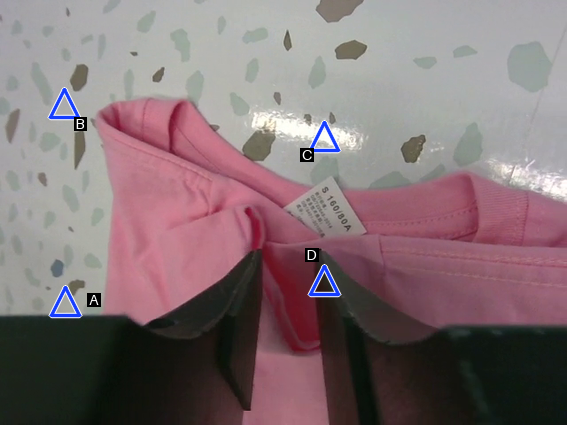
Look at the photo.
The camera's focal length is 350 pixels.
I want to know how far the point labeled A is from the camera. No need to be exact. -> 25 cm or so.
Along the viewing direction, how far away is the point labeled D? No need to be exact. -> Maybe 11 cm.
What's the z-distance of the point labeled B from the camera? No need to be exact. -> I'd say 23 cm.
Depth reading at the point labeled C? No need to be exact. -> About 16 cm.
